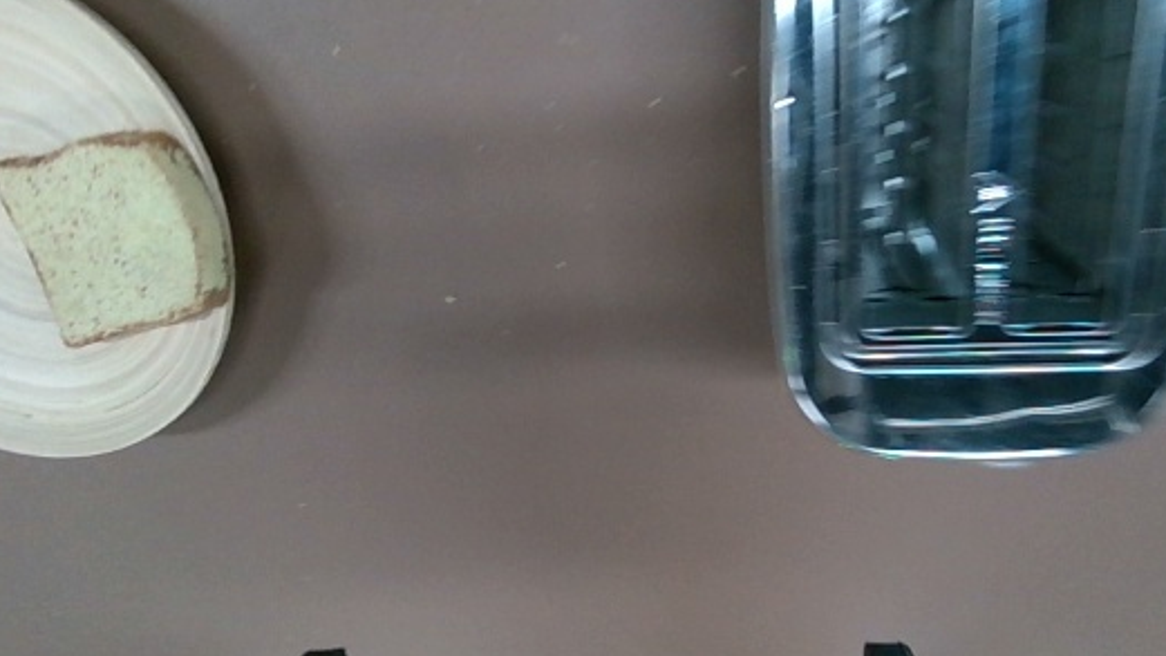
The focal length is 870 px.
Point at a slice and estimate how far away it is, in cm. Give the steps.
Location: (115, 218)
Opposite edges: (91, 140), (139, 329)
Apparent span = √((139 - 91)² + (329 - 140)²) = 195 px
Physical span ≈ 10.9 cm
Distance from the camera = focal length × physical span / apparent span = 870 × 10.9 / 195 = 48.6 cm
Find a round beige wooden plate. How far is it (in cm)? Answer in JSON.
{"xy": [41, 75], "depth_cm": 48.4}
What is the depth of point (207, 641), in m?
0.652
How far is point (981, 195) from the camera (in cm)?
30.5
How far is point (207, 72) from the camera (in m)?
0.500
